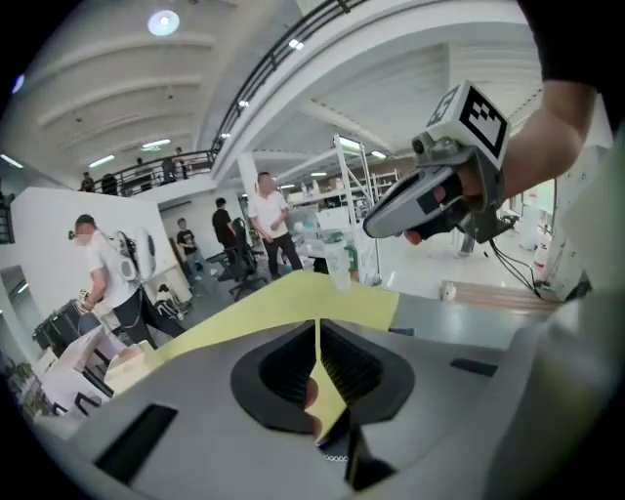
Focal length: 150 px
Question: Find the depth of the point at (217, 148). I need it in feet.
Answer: about 12.2 feet

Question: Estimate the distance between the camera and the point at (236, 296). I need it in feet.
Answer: about 6.8 feet

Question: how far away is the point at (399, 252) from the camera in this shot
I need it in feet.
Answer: about 9.5 feet

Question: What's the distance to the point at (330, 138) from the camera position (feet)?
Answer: about 10.8 feet

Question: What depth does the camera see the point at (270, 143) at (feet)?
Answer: about 9.4 feet

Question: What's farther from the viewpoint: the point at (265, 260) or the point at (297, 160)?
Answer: the point at (297, 160)

